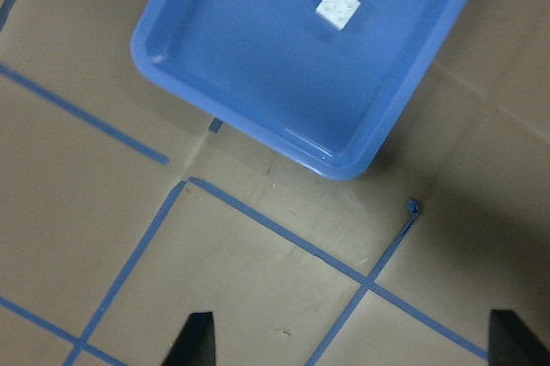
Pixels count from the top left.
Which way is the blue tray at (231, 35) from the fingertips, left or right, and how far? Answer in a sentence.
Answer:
The left/right gap between the gripper fingers and the blue tray at (231, 35) measures 10.5 centimeters to the left.
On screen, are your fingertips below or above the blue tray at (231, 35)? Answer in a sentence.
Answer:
In the picture, the fingertips are below the blue tray at (231, 35).
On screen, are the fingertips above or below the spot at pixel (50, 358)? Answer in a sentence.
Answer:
The fingertips appear above the spot at pixel (50, 358) in the image.
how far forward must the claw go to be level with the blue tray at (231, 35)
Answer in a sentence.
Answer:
Only counting the approach direction, the blue tray at (231, 35) is forward of the fingertip plane by 33.3 centimeters.
